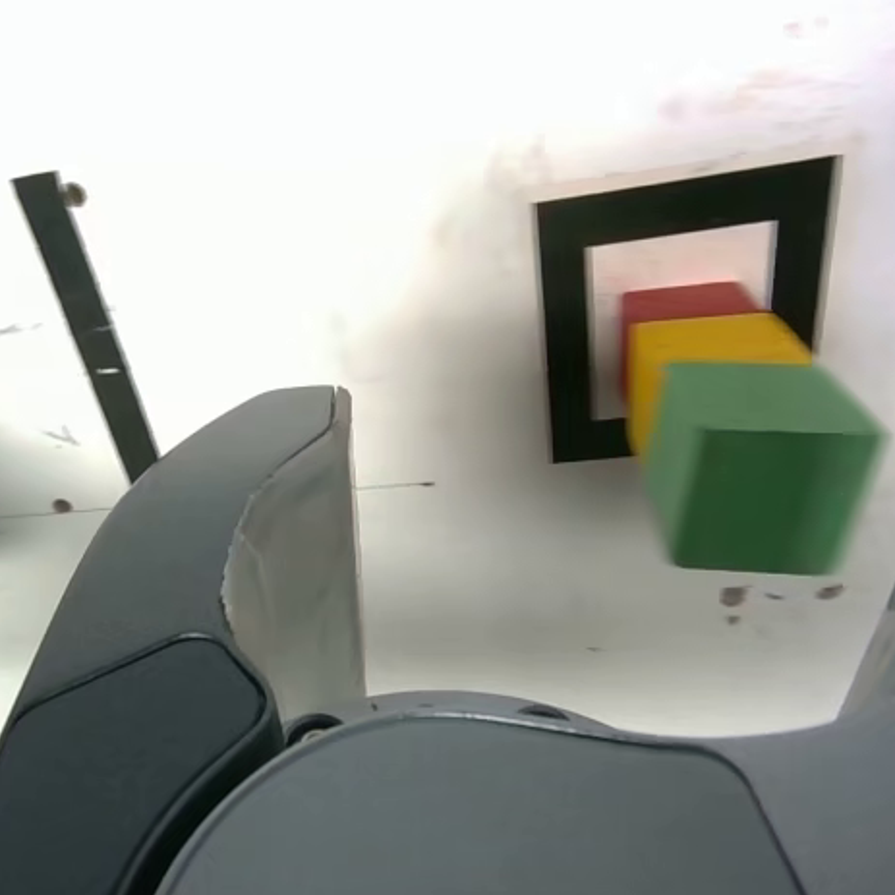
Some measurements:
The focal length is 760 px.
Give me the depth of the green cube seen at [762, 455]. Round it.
17 cm or so.

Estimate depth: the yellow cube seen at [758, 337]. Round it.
The yellow cube seen at [758, 337] sits about 22 cm away.

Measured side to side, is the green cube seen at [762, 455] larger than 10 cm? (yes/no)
no

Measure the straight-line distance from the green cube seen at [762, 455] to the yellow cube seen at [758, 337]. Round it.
Best guess: 6 cm.

